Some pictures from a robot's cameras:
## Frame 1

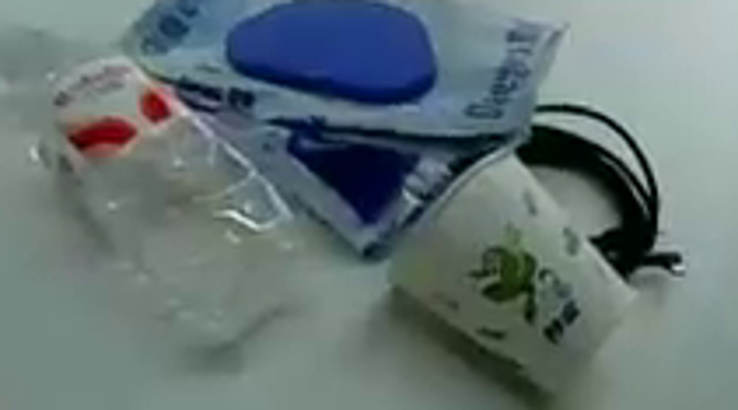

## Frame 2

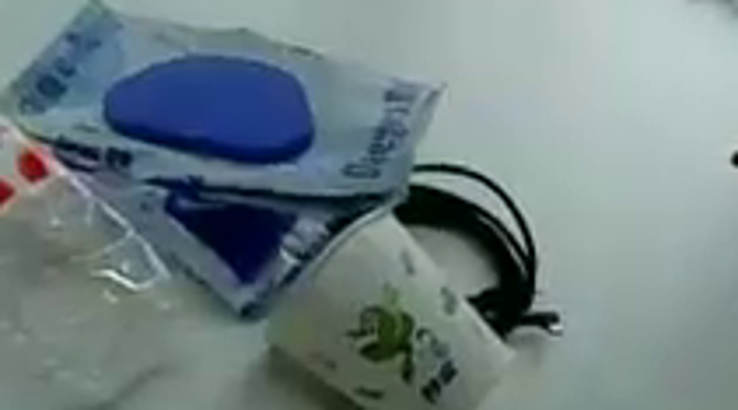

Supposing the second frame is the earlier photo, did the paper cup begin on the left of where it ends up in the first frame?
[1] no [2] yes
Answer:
2
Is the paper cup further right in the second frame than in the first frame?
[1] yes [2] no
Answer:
2
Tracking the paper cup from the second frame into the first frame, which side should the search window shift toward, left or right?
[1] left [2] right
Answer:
2
